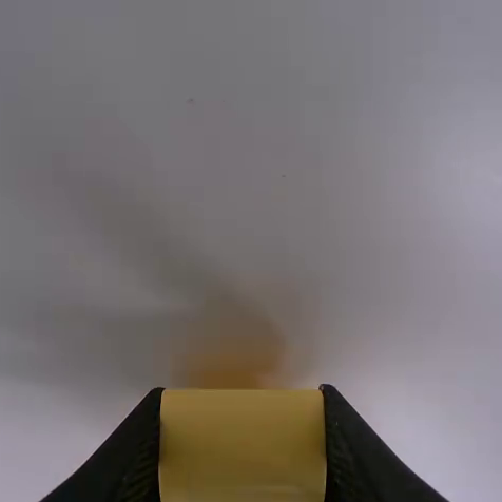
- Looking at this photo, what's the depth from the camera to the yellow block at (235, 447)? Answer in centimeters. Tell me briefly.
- 8.0cm or so.
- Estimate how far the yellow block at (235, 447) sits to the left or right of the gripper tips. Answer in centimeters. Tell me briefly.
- Probably 0.1cm left.
